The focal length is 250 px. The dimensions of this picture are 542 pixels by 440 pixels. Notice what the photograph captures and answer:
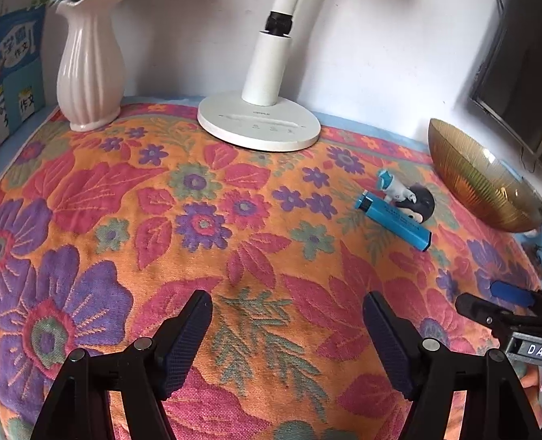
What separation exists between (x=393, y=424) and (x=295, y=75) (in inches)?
17.46

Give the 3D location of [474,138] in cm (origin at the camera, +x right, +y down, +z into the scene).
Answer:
(51.8, -21.9, 45.7)

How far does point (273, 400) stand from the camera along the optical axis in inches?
3.86

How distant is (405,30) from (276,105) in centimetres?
28.3

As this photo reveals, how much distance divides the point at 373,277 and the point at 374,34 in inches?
15.42

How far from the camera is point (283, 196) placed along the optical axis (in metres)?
0.207

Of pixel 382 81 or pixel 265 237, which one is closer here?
pixel 265 237

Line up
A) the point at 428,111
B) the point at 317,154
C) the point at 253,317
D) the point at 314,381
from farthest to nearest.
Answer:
the point at 428,111
the point at 317,154
the point at 253,317
the point at 314,381

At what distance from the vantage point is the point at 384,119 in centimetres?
43.0

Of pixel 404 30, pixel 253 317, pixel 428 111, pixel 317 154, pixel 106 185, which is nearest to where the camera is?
pixel 253 317

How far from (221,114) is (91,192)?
0.167 metres

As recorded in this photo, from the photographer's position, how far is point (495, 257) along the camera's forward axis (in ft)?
0.730

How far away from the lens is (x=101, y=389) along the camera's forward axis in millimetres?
54

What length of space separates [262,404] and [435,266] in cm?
18.7

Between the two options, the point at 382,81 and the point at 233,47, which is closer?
the point at 233,47

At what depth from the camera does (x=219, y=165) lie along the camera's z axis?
8.65 inches

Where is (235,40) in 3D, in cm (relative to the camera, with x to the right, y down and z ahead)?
(-5.8, -27.1, 30.2)

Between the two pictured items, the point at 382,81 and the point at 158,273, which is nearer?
the point at 158,273

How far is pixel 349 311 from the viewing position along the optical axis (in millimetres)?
143

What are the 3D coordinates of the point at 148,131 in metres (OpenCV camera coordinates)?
(-0.133, -0.096, 0.234)

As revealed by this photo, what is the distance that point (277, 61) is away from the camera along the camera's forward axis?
263 mm

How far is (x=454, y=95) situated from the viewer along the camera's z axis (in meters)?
0.381

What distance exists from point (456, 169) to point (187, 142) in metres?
0.323
